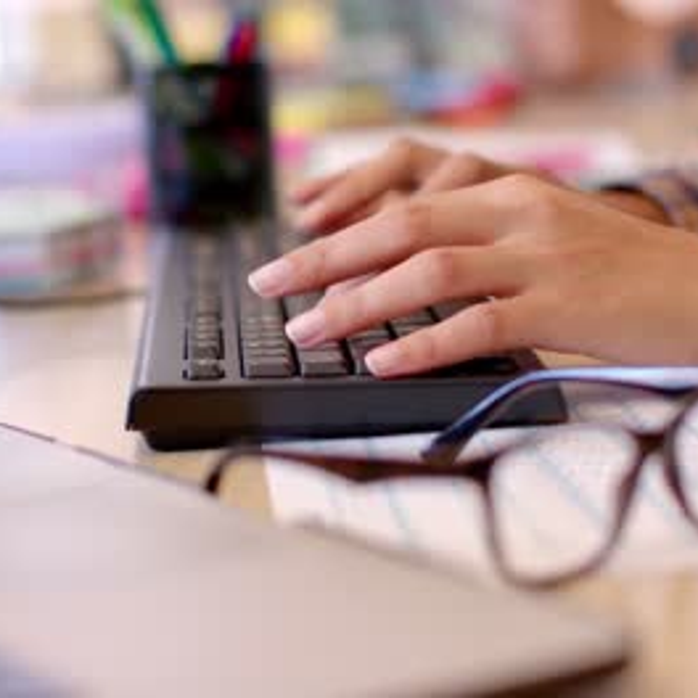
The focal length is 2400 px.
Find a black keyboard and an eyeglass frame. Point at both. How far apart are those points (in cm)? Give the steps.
Black keyboard: at (268, 374), depth ≈ 81.7 cm
Eyeglass frame: at (524, 387), depth ≈ 76.4 cm
Gap across the image ≈ 8.3 cm
Depth gap = 81.7 - 76.4 = 5.3 cm
Straight-line distance = sqrt(gap across the image^2 + depth gap^2) = sqrt(8.3^2 + 5.3^2) = 9.8 cm
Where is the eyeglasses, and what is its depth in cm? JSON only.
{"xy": [585, 458], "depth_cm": 76.1}
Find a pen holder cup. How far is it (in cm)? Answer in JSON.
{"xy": [210, 144], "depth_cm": 131.4}
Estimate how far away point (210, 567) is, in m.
0.651
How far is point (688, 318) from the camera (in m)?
0.853
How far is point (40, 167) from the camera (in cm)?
156.0
